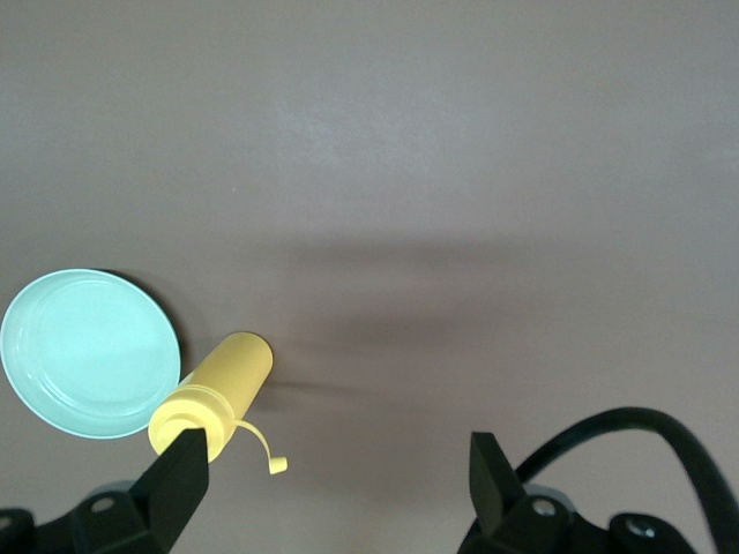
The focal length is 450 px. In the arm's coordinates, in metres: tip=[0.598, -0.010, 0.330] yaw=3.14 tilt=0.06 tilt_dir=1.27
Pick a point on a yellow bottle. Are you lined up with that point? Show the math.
Yellow bottle: pixel (211, 401)
Going straight down, the gripper lands at: (364, 280)
Error right in the picture: about -0.121 m
Error up in the picture: about -0.069 m
Picture right, in the arm's axes = (cos(yaw), sin(yaw)) = (cos(3.14), sin(3.14)) = (-1.000, 0.002)
Picture up, in the arm's axes = (-sin(yaw), cos(yaw)) = (-0.002, -1.000)
Move = error right * picture right + error up * picture up = -0.121 * (-1.000, 0.002) + (-0.069) * (-0.002, -1.000) = (0.121, 0.069) m
New position = tip + move = (0.598, -0.010) + (0.121, 0.069) = (0.719, 0.059) m
Length of the move = sqrt(0.121^2 + 0.069^2) = 0.139 m
Lined up (within 0.02 m)? 0.139 >= 0.02, so no
